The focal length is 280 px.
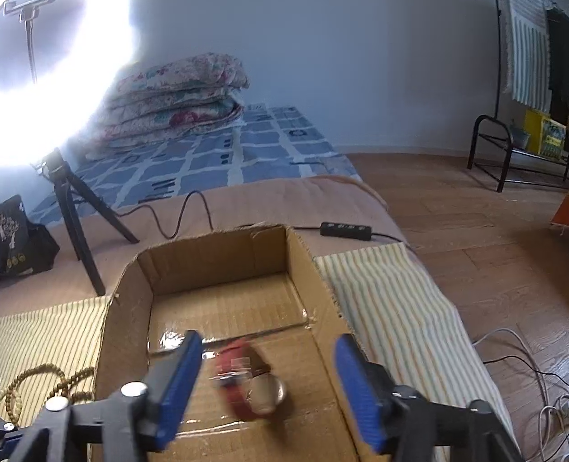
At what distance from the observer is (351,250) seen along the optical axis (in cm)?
33.4

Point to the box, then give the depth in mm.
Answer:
(127, 310), 217 mm

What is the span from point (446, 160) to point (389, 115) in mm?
476

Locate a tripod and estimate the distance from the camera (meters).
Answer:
(69, 214), 0.279 meters

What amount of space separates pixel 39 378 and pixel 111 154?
1.026m

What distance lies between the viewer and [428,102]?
1.457 meters

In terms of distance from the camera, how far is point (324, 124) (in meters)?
1.532

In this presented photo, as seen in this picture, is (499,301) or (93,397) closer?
(93,397)

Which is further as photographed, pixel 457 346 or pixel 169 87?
pixel 169 87

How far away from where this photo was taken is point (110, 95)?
0.840 m

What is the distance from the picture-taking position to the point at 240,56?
4.145 feet

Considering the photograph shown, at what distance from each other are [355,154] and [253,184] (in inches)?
50.19

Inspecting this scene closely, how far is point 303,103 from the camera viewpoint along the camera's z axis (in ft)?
4.764

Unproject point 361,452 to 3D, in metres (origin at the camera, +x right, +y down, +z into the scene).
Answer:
(0.056, 0.146, 0.138)

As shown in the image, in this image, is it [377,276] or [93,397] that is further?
[377,276]

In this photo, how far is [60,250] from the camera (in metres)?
0.402

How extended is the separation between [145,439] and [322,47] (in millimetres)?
1637

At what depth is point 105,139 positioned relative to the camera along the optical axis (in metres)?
0.921

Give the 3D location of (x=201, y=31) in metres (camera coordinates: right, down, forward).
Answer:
(-0.409, -1.075, 1.152)

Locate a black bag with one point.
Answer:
[3,243]
